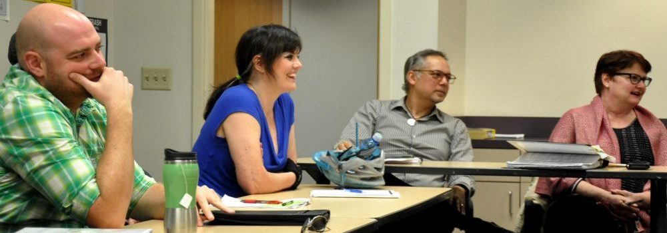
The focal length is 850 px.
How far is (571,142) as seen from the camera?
3.80 metres

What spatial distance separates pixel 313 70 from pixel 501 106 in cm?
173

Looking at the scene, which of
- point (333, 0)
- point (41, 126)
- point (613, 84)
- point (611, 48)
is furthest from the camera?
point (333, 0)

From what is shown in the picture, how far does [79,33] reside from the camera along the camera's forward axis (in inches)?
74.0

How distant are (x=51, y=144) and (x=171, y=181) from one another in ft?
0.93

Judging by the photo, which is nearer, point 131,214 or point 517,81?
point 131,214

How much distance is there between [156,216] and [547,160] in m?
1.70

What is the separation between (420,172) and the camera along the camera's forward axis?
3361 millimetres

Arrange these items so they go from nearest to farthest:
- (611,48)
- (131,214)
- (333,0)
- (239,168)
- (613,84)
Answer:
(131,214)
(239,168)
(613,84)
(611,48)
(333,0)

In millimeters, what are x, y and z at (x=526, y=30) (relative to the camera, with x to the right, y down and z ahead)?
(1226, -544, 5371)

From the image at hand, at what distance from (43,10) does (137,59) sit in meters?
3.07

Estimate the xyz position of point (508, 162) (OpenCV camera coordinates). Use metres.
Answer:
(0.70, 0.18, 3.36)

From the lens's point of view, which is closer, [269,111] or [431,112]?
[269,111]

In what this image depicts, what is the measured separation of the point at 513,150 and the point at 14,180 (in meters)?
3.47

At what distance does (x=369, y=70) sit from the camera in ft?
21.6

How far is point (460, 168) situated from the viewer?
3324 millimetres

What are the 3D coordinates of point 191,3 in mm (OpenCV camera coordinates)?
(-821, -655, 4898)

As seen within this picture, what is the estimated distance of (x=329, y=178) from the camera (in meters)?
3.09

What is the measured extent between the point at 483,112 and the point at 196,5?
196 cm

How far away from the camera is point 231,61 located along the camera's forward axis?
5.86 metres

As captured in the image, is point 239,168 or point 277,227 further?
point 239,168

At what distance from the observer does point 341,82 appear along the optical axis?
21.7 ft

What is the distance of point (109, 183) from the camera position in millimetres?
1851
